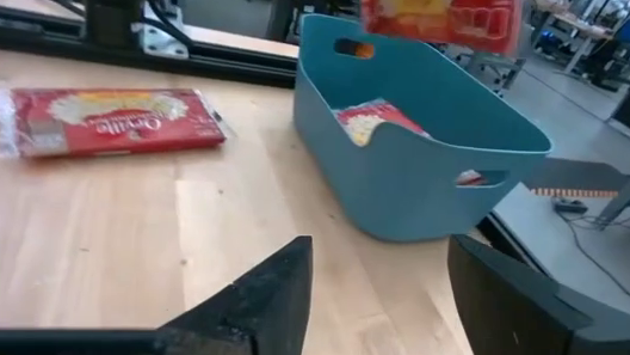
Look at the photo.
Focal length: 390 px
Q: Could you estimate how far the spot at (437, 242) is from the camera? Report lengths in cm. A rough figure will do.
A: 37 cm
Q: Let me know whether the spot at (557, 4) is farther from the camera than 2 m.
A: yes
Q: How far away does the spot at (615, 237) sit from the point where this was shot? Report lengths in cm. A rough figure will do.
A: 226 cm
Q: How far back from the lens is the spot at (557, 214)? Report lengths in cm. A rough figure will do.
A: 229 cm
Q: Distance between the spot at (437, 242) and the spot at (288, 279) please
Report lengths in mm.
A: 317 mm
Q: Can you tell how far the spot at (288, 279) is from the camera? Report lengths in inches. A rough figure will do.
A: 3 in
